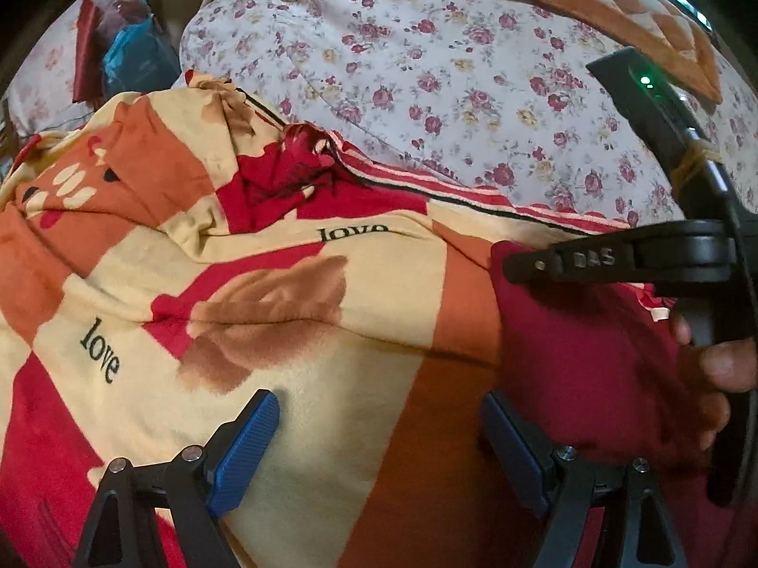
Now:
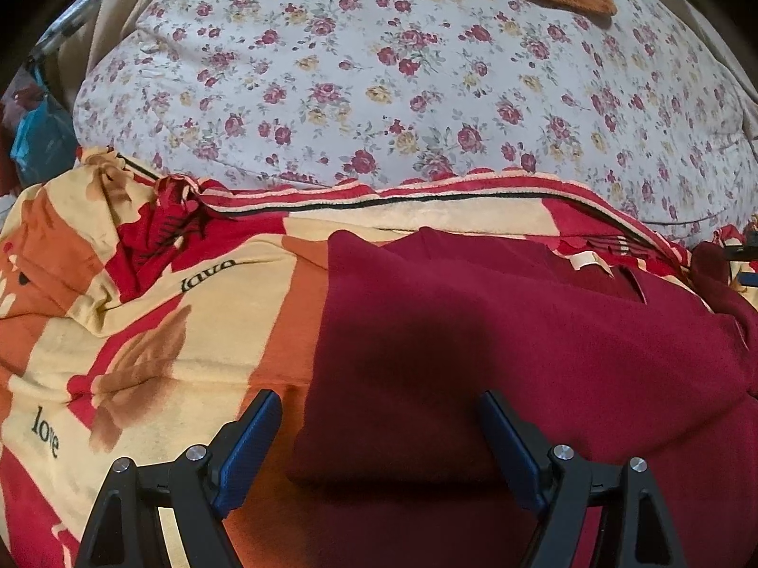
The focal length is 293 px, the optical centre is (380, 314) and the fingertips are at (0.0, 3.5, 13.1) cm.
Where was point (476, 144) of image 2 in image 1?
[597, 190]
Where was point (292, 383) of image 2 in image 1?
[468, 359]
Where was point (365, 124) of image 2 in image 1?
[512, 142]
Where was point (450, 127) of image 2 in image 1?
[581, 169]
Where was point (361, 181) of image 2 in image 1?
[501, 192]
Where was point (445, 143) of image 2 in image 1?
[574, 181]
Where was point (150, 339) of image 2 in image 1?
[283, 279]
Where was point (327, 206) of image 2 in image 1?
[466, 204]
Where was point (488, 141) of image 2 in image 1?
[607, 191]
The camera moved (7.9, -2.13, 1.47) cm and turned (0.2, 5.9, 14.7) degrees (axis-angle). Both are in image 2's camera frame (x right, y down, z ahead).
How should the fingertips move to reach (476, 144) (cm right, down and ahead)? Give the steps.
Match in image 1: (597, 190)
Lens distortion: too large to triangulate
Estimated depth ≈ 24.9 cm
Right of the camera ≈ 9.8 cm
Down from the camera ≈ -17.2 cm
From the fingertips = (right, down, depth) − fingertips = (9.8, -17.2, 24.9) − (0.0, 3.5, 13.1) = (9.8, -20.7, 11.8) cm
Is that point where the fingertips would close? no
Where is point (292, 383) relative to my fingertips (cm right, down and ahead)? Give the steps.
Match in image 1: (468, 359)
Lens distortion: small
Corrected for the turn = (468, 359) rotated by (-0.2, -5.9, -14.7) degrees = (445, 339)
Parallax in x = 445 − 292 = 153 px
Pixels from centre = 445 − 380 = 65 px
Depth = (focal length × move right − pixels from centre × move ahead) / parallax = (293 × 7.9 − 65 × 1.47) / 153 = (2314.7 − 95.55) / 153 = 2219.15 / 153 = 14.5 cm
Right of the camera ≈ -4.6 cm
Down from the camera ≈ 3.6 cm
From the fingertips = (right, down, depth) − fingertips = (-4.6, 3.6, 14.5) − (0.0, 3.5, 13.1) = (-4.6, 0.1, 1.4) cm
Is that point where the fingertips would close? maybe
